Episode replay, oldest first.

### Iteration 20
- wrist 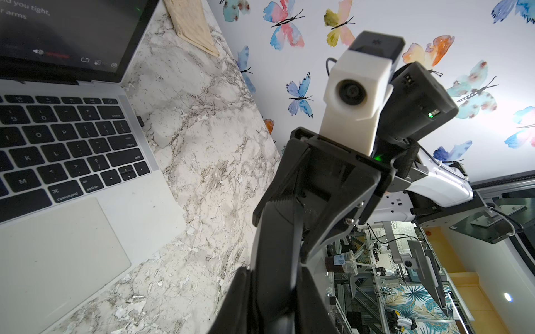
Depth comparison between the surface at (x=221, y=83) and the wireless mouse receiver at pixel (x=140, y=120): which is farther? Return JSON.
{"value": "surface at (x=221, y=83)"}
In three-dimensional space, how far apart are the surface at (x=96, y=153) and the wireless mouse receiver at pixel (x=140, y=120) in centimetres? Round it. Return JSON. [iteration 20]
{"value_cm": 8}
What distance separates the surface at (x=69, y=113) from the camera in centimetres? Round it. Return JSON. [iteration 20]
{"value_cm": 21}

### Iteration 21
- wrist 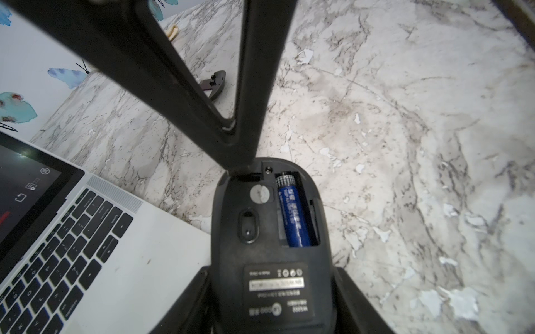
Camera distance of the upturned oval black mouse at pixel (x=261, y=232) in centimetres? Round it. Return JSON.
{"value_cm": 8}

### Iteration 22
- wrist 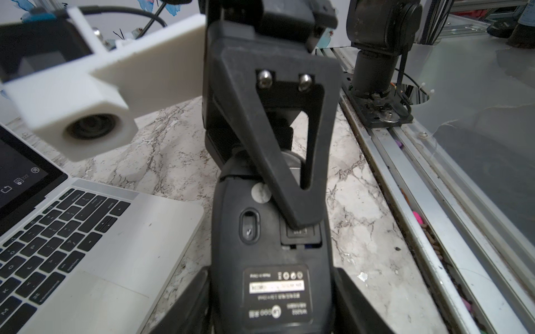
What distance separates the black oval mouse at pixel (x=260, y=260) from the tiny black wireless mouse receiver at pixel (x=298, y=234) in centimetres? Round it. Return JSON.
{"value_cm": 2}
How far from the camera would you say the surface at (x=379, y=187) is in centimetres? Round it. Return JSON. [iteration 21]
{"value_cm": 11}
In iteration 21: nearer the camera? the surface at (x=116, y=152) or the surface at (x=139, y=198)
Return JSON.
{"value": "surface at (x=139, y=198)"}
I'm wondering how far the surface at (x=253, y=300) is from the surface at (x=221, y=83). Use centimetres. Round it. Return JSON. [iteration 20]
{"value_cm": 52}
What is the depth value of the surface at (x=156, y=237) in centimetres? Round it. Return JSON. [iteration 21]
{"value_cm": 14}
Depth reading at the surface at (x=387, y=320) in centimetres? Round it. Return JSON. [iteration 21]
{"value_cm": 9}
